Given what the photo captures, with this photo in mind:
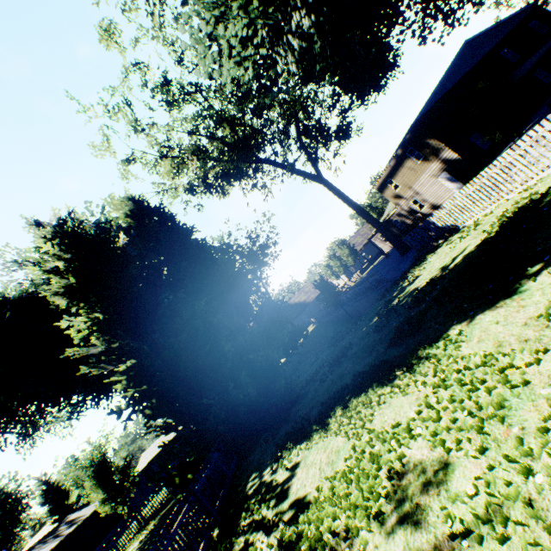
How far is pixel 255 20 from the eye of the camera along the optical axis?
34.5 feet

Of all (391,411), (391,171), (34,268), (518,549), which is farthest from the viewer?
(391,171)

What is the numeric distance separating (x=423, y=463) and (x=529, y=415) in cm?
135

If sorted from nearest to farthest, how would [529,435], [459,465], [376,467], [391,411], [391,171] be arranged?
1. [529,435]
2. [459,465]
3. [376,467]
4. [391,411]
5. [391,171]

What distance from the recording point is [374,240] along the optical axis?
42531 millimetres

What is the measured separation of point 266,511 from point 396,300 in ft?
28.4

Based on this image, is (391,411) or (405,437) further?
(391,411)

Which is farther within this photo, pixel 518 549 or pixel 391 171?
pixel 391 171

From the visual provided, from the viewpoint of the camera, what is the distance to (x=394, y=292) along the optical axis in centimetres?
1325

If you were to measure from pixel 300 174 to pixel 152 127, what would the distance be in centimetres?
1260

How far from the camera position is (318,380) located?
11.9 metres

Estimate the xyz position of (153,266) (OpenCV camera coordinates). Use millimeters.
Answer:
(-6187, -459, 13992)

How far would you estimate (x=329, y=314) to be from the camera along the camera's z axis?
1280 inches

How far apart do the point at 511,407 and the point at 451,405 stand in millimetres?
849

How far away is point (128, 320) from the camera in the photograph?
12.3 meters

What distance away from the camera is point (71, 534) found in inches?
1250

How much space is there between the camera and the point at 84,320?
12523 millimetres

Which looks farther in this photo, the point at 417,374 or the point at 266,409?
the point at 266,409

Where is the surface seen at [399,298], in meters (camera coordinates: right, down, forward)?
(5.10, 0.94, 11.30)

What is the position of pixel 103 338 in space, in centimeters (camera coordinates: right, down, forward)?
(-861, 317, 1381)

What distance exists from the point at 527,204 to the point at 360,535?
29.2 feet

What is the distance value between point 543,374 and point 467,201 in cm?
1022

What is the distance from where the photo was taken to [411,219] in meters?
33.1
